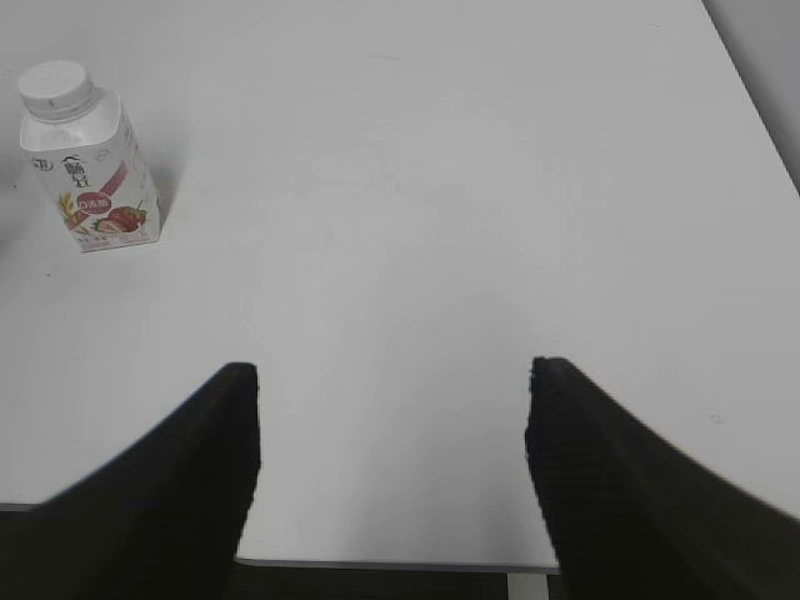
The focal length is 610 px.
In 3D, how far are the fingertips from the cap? 32.1cm
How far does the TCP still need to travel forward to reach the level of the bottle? 26.3cm
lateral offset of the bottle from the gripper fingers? 17.9cm to the left
